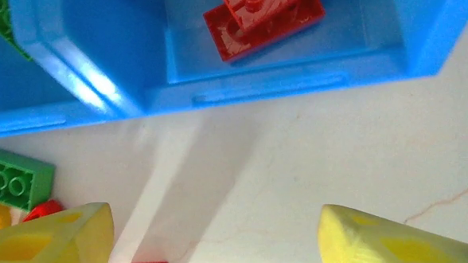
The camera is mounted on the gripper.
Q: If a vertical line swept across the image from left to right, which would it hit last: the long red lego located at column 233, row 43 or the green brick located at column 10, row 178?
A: the long red lego
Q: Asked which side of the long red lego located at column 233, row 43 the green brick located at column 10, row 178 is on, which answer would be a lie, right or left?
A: right
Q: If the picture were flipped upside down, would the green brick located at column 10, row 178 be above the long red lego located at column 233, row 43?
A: yes
